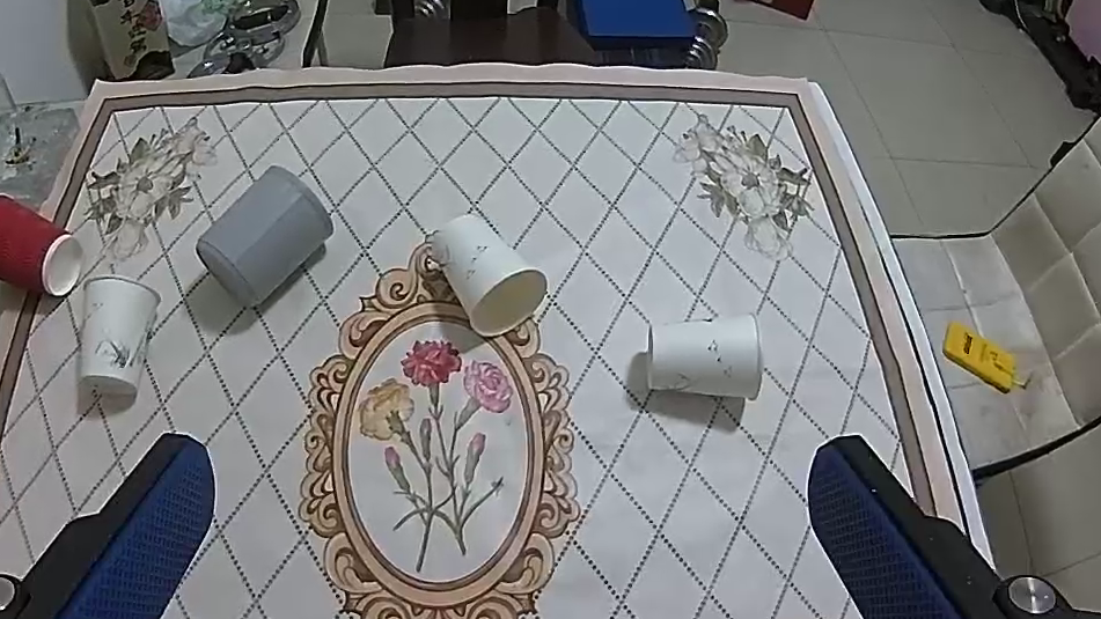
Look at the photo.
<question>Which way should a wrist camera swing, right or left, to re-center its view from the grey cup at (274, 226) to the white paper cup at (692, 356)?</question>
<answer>right</answer>
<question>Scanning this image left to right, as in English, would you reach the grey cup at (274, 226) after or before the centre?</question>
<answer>before</answer>
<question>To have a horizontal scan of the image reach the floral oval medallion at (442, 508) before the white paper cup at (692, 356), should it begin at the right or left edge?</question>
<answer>left</answer>
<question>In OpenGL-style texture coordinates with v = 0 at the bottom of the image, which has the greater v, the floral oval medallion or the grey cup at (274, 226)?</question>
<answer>the grey cup</answer>
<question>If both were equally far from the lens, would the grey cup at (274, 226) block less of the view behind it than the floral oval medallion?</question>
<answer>yes</answer>
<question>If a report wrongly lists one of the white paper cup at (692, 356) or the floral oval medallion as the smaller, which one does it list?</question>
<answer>the floral oval medallion</answer>
